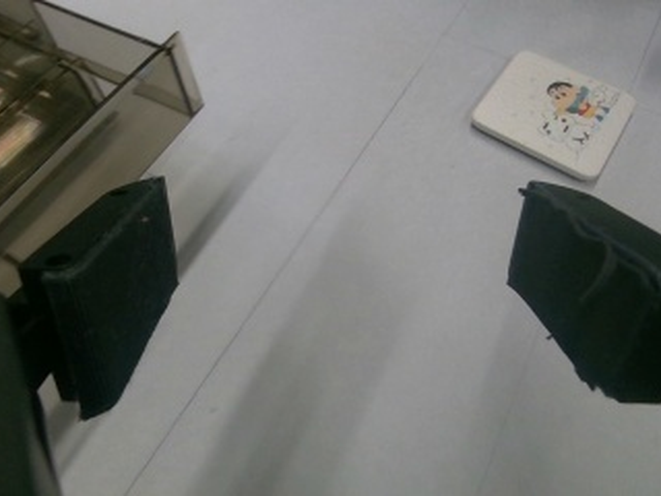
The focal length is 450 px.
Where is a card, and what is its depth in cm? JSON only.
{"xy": [550, 114], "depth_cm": 19.6}
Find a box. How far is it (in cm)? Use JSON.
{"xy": [3, 114], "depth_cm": 18.6}
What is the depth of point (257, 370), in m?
0.152
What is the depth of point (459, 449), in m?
0.140
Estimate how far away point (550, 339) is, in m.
0.156
